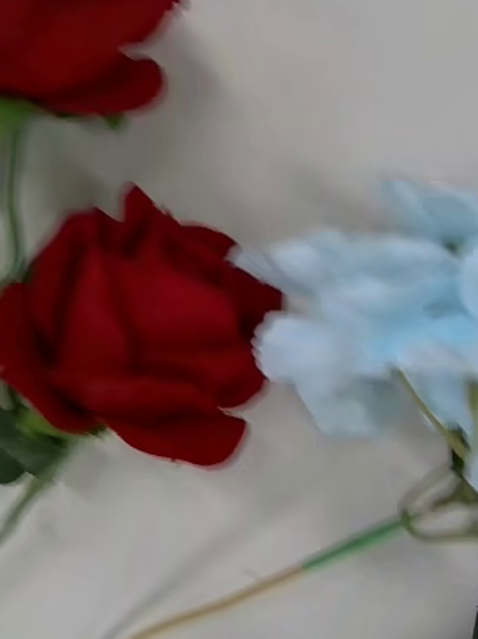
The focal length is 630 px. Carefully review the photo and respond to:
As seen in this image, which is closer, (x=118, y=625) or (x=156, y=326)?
(x=156, y=326)

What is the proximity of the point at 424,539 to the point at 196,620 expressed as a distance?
10.1 centimetres

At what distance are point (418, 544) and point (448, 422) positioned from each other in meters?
0.052

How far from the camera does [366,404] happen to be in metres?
0.230

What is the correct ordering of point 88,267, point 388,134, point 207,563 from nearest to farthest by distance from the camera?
point 88,267 → point 388,134 → point 207,563

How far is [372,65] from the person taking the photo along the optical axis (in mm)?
205

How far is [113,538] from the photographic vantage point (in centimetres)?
26.5

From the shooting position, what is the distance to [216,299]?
16.8 cm

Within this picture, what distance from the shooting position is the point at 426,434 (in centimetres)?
23.1

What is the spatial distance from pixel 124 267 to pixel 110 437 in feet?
0.361

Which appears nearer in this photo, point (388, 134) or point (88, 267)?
point (88, 267)

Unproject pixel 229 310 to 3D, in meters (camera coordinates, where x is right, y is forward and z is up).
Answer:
(-0.003, 0.170, 0.003)

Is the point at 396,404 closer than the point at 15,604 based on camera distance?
Yes

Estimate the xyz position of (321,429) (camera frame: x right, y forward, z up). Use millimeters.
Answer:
(30, 236, -40)

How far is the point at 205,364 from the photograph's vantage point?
17.0 centimetres

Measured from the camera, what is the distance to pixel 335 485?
0.242 meters

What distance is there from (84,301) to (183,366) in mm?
32

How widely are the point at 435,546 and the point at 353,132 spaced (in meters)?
0.153

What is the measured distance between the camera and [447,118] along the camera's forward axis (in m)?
0.205

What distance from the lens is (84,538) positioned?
0.267 m

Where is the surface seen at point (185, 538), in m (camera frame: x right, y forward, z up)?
(-0.022, 0.258, -0.089)

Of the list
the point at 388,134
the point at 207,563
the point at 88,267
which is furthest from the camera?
the point at 207,563

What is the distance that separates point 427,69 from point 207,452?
140 millimetres
